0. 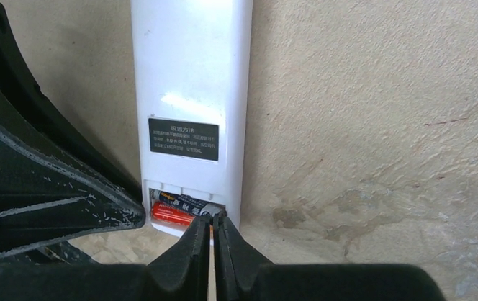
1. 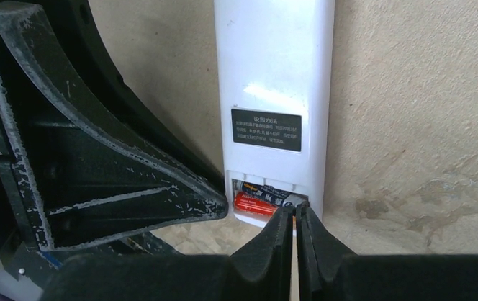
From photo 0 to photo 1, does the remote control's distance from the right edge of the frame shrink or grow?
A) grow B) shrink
B
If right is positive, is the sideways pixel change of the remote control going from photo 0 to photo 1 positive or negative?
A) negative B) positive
B
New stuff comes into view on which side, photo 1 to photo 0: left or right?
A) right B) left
A
